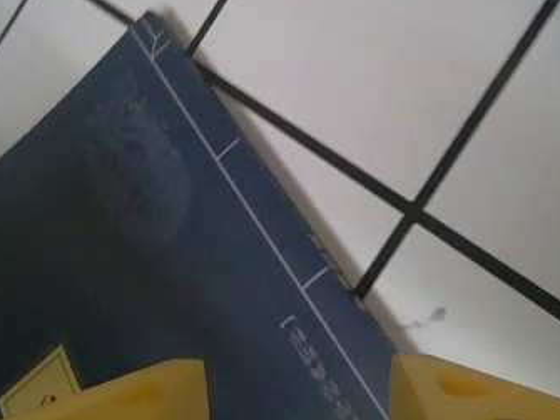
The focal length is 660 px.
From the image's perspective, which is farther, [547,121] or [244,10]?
[244,10]

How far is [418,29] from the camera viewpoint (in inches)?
7.24

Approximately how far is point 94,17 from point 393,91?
0.132 metres

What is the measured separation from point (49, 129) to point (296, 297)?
0.393 ft

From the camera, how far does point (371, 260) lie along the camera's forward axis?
0.178m

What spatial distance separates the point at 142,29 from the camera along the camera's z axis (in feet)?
0.744

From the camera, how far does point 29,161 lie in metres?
0.241

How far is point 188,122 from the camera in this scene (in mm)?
208

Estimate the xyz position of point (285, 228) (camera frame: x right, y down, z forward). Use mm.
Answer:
(1, 5, 184)

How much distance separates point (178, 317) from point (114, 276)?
0.093 feet

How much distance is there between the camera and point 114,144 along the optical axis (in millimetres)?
221

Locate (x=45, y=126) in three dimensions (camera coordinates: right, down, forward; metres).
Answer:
(-0.086, -0.031, 0.241)

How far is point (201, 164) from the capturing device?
0.202 meters

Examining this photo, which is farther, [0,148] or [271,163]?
[0,148]

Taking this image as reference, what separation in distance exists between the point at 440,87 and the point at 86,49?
0.468 feet

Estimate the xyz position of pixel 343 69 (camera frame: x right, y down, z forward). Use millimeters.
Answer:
(19, -42, 194)

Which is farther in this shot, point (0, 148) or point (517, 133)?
point (0, 148)

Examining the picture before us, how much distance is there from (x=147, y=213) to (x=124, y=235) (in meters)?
0.011

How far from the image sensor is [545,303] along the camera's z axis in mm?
155

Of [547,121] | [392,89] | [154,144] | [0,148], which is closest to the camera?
[547,121]

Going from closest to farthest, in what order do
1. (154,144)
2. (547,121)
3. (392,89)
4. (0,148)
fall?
(547,121), (392,89), (154,144), (0,148)

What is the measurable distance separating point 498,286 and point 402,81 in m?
0.062

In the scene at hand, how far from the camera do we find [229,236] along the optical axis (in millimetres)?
192
